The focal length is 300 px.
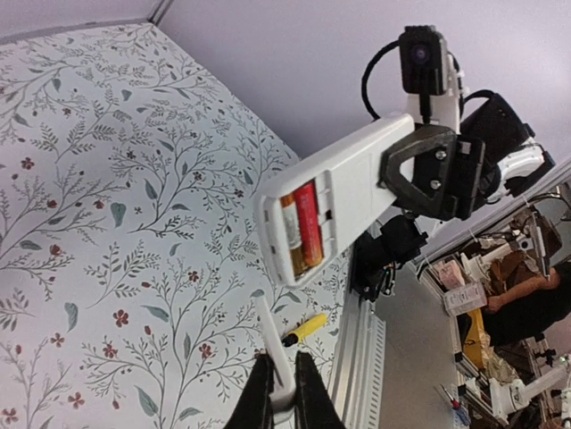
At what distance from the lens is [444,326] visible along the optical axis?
2.540 ft

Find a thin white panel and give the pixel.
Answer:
(271,336)

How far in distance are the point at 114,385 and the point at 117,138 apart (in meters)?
0.31

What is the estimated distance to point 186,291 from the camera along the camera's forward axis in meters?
0.32

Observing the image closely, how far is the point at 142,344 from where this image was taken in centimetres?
25.2

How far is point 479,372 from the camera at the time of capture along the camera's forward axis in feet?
2.43

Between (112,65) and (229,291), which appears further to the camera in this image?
(112,65)

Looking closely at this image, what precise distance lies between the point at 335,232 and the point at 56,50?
1.715 ft

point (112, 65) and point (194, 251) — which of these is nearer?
point (194, 251)

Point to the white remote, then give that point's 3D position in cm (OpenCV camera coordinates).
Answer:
[351,174], at (3.2, -1.7, 14.0)

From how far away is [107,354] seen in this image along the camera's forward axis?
0.22 meters

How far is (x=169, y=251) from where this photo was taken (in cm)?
33.6

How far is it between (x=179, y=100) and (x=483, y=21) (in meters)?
0.67

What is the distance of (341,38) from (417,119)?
48.8 centimetres

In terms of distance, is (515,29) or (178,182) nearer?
(178,182)

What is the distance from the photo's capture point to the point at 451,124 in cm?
21.1

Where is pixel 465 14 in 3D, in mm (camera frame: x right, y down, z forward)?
(398, -426, 488)

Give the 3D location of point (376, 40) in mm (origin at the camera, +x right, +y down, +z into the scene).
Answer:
(205, -374, 580)

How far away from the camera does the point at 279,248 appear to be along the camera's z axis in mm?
119
